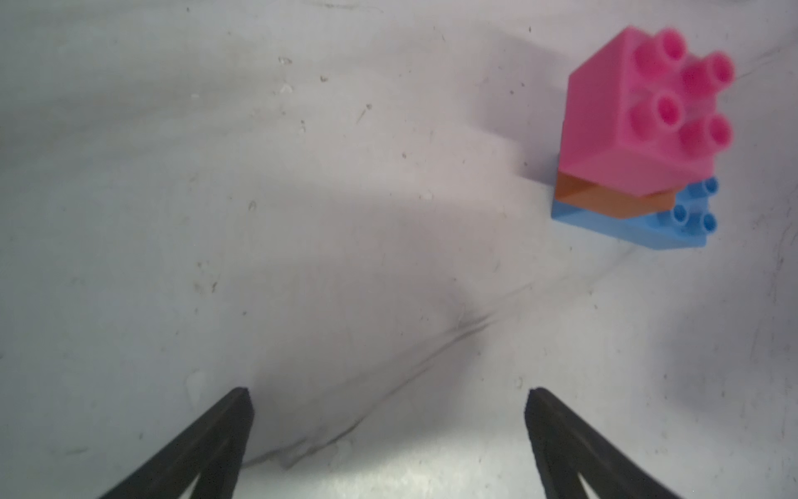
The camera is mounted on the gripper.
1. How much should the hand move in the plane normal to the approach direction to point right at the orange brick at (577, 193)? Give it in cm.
Move 6.6 centimetres to the right and 5.8 centimetres up.
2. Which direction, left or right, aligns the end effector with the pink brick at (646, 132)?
Right, that's it.
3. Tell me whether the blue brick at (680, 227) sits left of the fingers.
no
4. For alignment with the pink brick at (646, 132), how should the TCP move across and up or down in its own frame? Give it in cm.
The alignment correction needed for the pink brick at (646, 132) in the gripper's frame is 6.2 centimetres to the right and 8.0 centimetres up.
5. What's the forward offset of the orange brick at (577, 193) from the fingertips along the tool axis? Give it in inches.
1.4 inches more.
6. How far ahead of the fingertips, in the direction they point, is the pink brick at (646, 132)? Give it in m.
Estimated 0.011 metres.
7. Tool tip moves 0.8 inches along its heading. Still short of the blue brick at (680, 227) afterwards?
yes
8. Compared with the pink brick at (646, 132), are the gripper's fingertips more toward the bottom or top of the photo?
The gripper's fingertips are nearer the bottom of the photo than the pink brick at (646, 132).
